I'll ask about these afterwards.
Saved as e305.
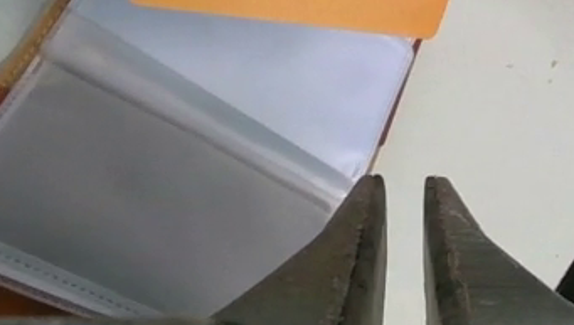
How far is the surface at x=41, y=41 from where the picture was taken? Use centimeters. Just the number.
20.1
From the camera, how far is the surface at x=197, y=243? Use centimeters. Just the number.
18.7
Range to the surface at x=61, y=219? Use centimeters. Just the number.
17.5
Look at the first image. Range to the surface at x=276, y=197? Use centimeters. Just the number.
20.7
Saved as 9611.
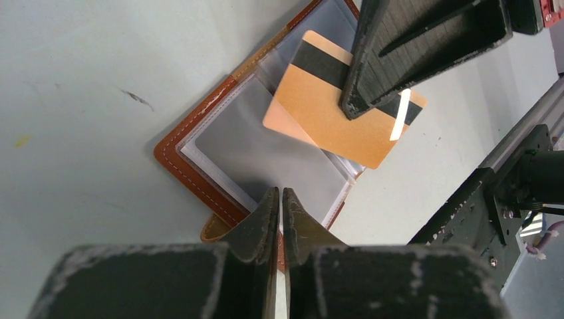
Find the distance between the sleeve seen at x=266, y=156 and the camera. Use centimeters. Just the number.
15.7
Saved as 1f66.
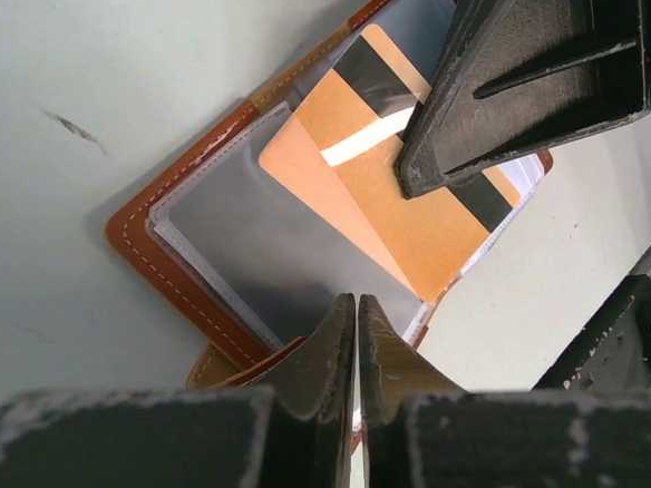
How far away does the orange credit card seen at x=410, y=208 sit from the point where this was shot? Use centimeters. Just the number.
16.3
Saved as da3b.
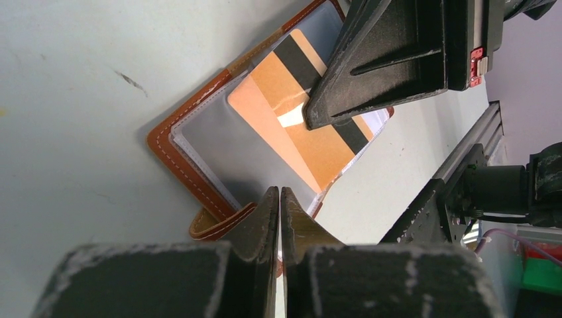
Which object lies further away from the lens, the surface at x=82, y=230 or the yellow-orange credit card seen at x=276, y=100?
yellow-orange credit card seen at x=276, y=100
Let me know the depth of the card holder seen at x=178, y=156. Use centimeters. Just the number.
12.4
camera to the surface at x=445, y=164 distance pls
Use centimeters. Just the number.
36.6
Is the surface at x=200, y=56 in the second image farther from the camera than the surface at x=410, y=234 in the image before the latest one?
No
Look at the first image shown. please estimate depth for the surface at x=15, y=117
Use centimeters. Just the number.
18.5
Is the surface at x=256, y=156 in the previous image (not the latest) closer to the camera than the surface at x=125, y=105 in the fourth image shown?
No
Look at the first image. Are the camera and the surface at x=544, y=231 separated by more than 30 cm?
No
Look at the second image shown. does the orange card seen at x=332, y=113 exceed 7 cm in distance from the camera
Yes
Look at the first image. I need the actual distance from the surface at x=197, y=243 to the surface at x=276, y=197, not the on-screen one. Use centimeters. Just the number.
2.9
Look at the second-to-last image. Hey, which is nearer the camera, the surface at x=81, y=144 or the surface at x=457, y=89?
surface at x=81, y=144
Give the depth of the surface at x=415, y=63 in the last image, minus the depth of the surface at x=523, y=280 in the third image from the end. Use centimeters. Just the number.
-17.5
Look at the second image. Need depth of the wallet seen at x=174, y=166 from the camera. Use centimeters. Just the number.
12.9
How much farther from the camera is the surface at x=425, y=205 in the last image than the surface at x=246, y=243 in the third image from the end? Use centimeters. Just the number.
22.6
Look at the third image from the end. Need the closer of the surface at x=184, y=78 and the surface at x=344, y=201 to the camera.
surface at x=184, y=78
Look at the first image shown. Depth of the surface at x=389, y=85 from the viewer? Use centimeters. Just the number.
23.2
